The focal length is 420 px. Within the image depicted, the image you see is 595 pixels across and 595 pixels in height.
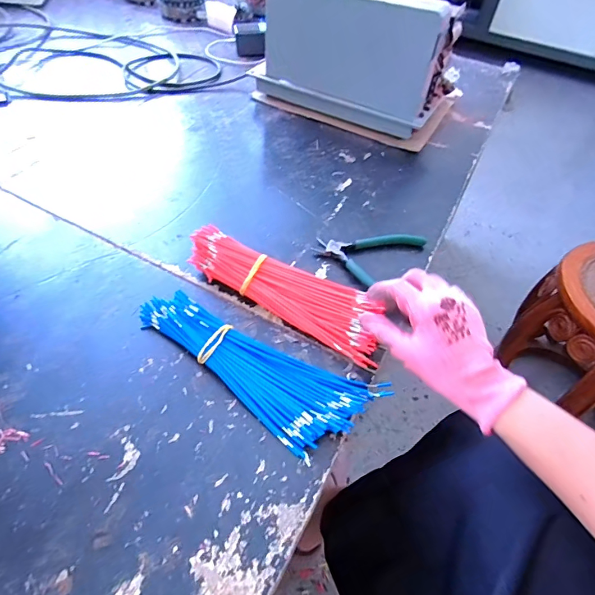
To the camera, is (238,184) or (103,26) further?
(103,26)

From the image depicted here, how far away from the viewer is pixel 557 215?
150.8cm

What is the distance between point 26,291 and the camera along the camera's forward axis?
489 mm

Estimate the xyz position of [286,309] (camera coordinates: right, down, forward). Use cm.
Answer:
(-1.2, 1.3, 46.9)

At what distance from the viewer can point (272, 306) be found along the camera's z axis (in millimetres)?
475

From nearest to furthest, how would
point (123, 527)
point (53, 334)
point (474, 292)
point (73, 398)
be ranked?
point (123, 527) < point (73, 398) < point (53, 334) < point (474, 292)

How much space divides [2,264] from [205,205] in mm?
262

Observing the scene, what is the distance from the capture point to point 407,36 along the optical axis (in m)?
0.64

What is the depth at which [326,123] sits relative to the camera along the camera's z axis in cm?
77.4

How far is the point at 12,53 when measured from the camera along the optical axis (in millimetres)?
849

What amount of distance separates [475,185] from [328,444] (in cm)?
138.3

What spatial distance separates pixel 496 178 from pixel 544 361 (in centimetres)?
77.1

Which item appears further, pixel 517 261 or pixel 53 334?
pixel 517 261

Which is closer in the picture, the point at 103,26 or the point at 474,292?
the point at 103,26

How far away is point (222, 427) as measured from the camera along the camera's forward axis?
1.310 feet

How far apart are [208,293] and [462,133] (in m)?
0.58

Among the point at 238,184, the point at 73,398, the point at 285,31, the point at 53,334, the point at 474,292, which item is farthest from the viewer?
the point at 474,292

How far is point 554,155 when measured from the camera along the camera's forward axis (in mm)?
1759

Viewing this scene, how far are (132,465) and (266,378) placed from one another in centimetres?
14.3

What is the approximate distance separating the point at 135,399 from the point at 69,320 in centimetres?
13.2

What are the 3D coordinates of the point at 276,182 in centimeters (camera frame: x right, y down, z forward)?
(-3.3, -18.0, 65.4)

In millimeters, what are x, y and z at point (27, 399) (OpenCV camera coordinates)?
(-263, 99, 408)

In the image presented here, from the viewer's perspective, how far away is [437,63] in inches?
27.50
